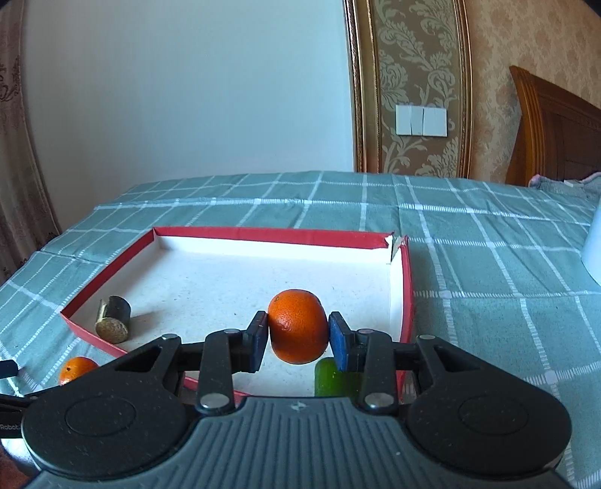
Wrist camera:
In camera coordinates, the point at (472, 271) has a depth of 27.2 centimetres.
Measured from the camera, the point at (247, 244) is 32.7 centimetres away.
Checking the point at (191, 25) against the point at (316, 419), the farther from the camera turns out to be the point at (191, 25).
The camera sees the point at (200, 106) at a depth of 74.7 centimetres.
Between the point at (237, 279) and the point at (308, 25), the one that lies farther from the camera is the point at (308, 25).
